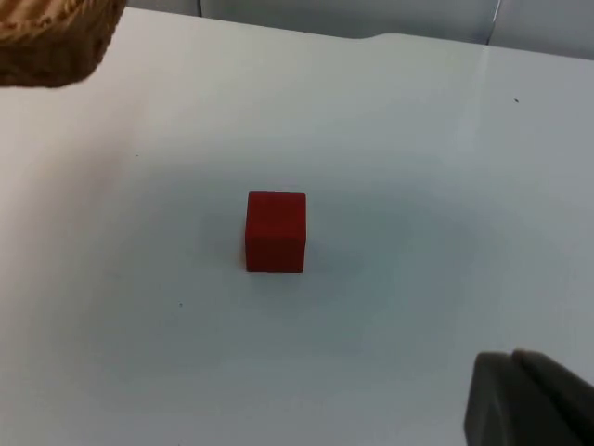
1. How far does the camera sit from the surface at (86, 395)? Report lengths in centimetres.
40.1 centimetres
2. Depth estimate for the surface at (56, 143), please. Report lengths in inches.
23.1 inches
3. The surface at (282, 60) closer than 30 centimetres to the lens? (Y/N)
N
